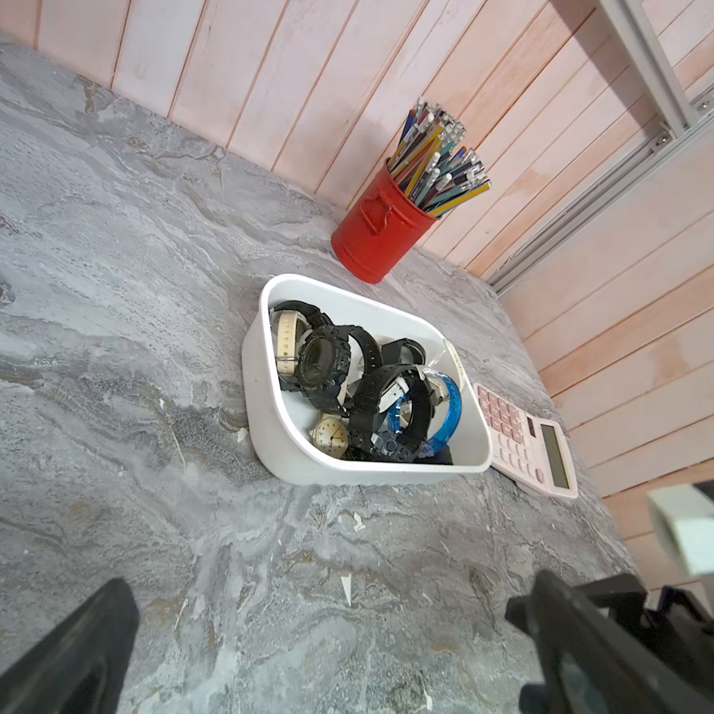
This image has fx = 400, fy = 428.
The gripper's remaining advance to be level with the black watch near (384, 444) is 0.185 meters.
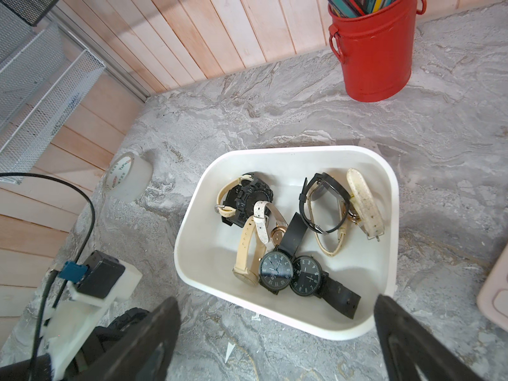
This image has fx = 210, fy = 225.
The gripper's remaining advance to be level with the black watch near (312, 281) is 0.105 meters.
